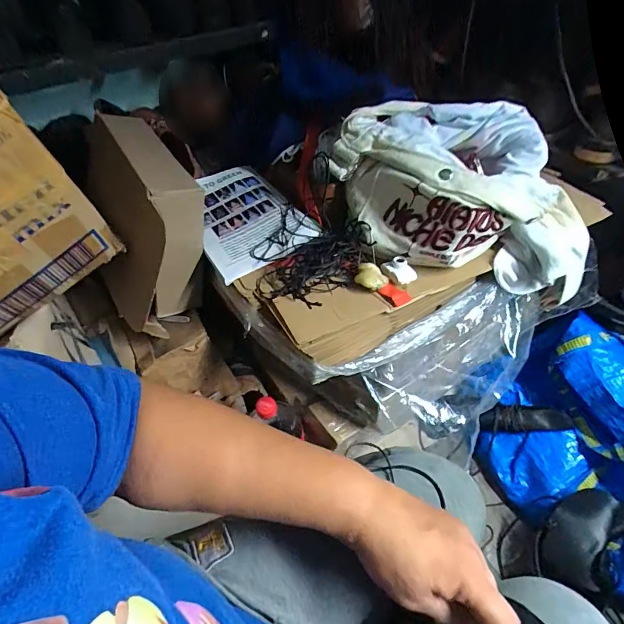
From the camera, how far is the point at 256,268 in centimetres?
54.6

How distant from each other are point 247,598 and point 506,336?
45.6 cm

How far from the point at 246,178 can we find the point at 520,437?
2.292 feet

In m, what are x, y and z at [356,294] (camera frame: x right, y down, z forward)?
(0.057, -0.023, 0.513)

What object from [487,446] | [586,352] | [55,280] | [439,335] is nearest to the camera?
[55,280]

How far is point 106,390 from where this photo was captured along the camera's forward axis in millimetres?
270

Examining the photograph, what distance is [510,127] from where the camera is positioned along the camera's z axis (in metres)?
0.509

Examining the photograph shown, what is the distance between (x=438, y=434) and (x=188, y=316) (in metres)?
0.399

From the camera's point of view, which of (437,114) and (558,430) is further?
(558,430)

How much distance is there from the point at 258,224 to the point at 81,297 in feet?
1.222

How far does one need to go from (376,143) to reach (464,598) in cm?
47.7

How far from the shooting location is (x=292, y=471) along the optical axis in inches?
11.09

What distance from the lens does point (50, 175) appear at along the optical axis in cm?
38.4

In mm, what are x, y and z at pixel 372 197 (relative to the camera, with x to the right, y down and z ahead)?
(80, -151, 525)

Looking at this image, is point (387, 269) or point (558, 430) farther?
point (558, 430)

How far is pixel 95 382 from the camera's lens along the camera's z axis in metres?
0.267

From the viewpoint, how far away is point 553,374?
759mm

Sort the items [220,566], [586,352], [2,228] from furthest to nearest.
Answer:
[586,352]
[2,228]
[220,566]

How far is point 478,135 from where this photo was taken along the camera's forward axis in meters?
0.522

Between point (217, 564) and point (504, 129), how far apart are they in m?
0.577

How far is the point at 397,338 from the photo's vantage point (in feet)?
1.685

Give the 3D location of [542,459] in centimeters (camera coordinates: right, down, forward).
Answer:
(42.6, 27.2, 73.1)

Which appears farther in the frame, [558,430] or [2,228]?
[558,430]
